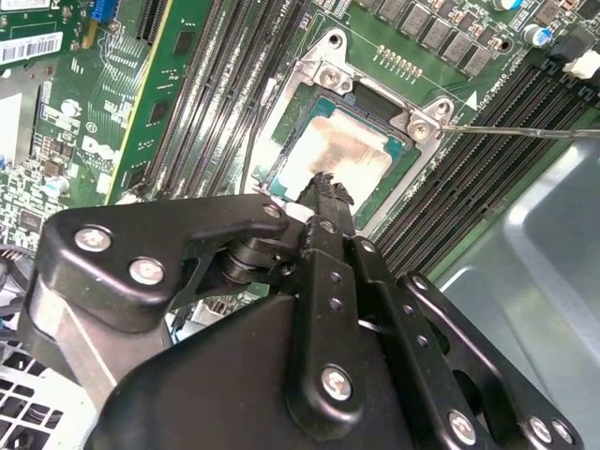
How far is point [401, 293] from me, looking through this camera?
0.102 metres

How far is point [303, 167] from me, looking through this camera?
0.174 metres

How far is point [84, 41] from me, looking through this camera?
0.144 metres

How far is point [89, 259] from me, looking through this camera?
0.064 metres

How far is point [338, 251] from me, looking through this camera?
0.113 metres

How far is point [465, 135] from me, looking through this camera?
0.170 metres

